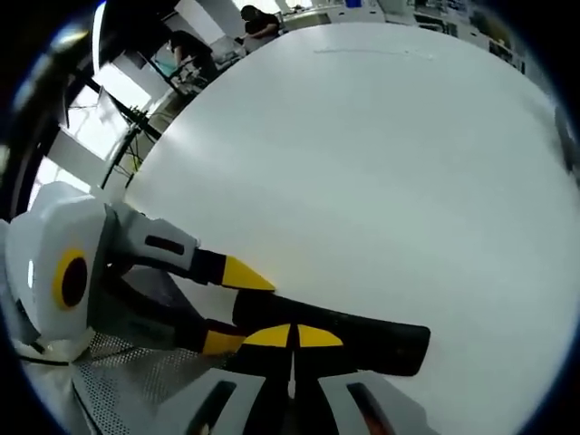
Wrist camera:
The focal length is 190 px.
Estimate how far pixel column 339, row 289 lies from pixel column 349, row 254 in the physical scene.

A string stretched from pixel column 349, row 254 to pixel column 339, row 289 would measure 2.8 cm.

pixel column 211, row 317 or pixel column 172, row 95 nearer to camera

In the comparison between pixel column 211, row 317 and pixel column 172, row 95, the closer to the camera is pixel column 211, row 317.

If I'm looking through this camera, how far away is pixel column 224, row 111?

Seen from the camera, pixel column 224, row 111 lies at a depth of 33.6 cm.

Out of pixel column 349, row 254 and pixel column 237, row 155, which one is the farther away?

In this photo, of pixel column 349, row 254 and pixel column 237, row 155, the more distant one is pixel column 237, row 155.

